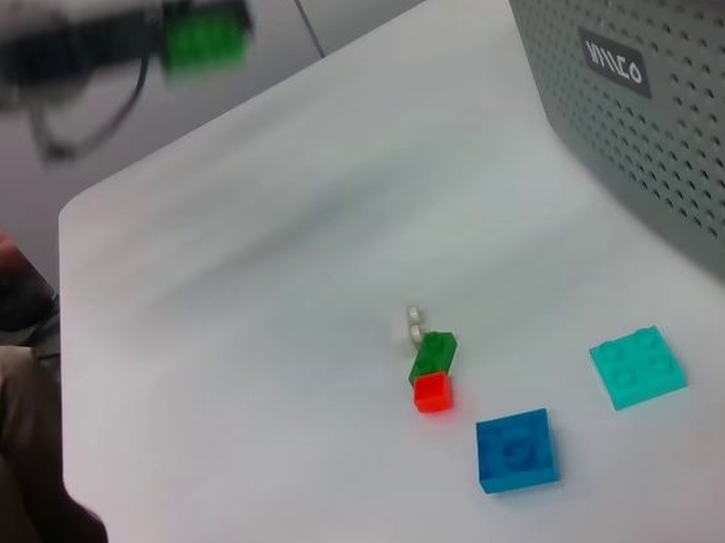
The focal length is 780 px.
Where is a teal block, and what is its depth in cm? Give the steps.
Pixel: (637, 366)
Edges: (602, 380), (672, 354)
Span in pixels = √((672 − 602)² + (380 − 354)²) = 75 px
Real span ≈ 3.2 cm
Distance = focal length × real span / span in pixels = 780 × 3.2 / 75 = 33.3 cm
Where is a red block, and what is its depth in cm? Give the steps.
Pixel: (432, 389)
Edges: (433, 373), (433, 411)
Span in pixels = 411 − 373 = 38 px
Real span ≈ 1.8 cm
Distance = focal length × real span / span in pixels = 780 × 1.8 / 38 = 36.9 cm
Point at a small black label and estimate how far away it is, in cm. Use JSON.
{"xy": [611, 58], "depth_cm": 35.6}
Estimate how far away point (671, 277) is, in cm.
39.1
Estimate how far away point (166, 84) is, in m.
0.818
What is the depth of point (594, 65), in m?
0.377
